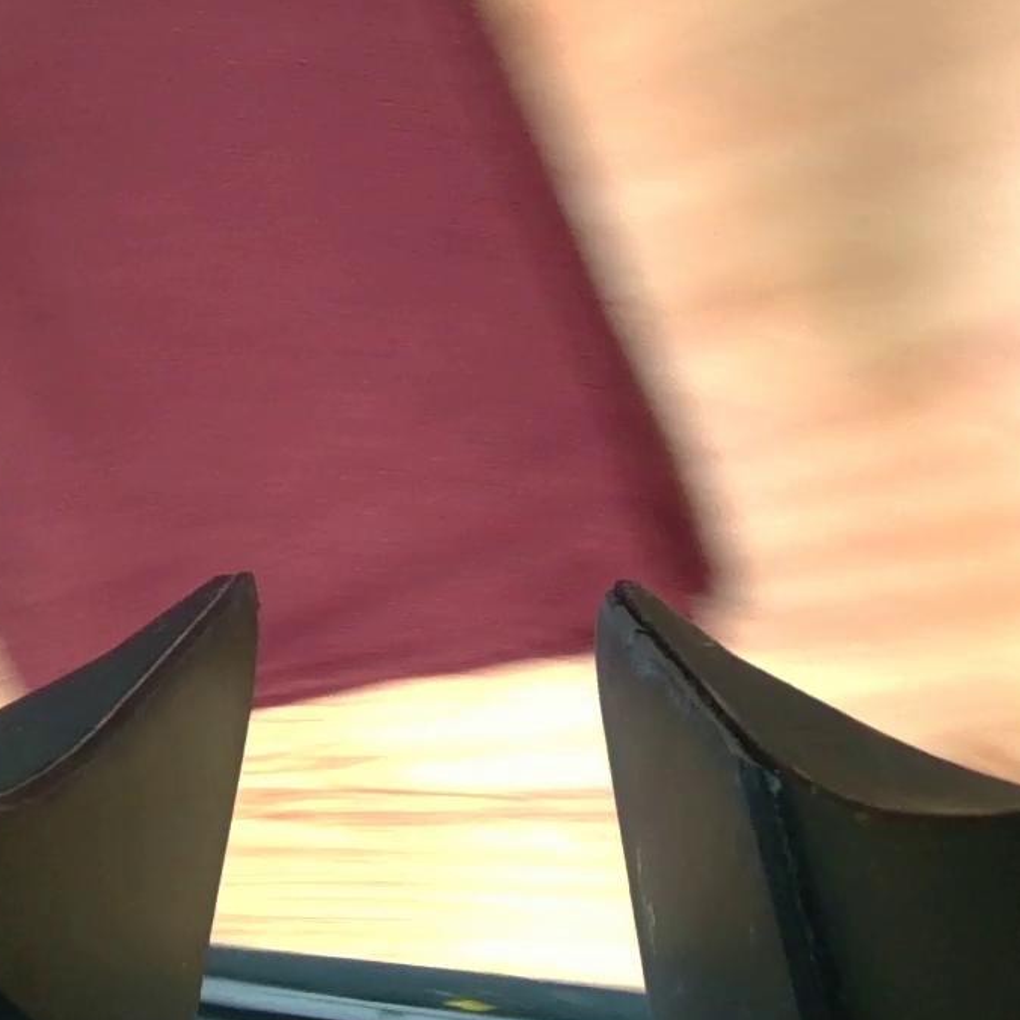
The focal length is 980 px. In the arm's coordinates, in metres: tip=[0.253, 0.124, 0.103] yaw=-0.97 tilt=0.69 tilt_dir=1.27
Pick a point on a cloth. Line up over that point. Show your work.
Cloth: pixel (151, 172)
Spot straight below the gripper: (600, 443)
Offset right in the image ~ -0.121 m
Offset up in the image ~ 0.057 m
Image right, in the arm's axes = (cos(yaw), sin(yaw)) = (cos(-0.97), sin(-0.97)) = (0.565, -0.825)
Image up, in the arm's axes = (-sin(yaw), cos(yaw)) = (0.825, 0.565)
Move = offset right * image right + offset up * image up = -0.121 * (0.565, -0.825) + 0.057 * (0.825, 0.565) = (-0.021, 0.132) m
Goal = tip + move = (0.253, 0.124) + (-0.021, 0.132) = (0.232, 0.256) m
Length of the move = sqrt((-0.021)**2 + 0.132**2) = 0.134 m
Lined up before moving (within 0.02 m)? 0.134 >= 0.02, so no
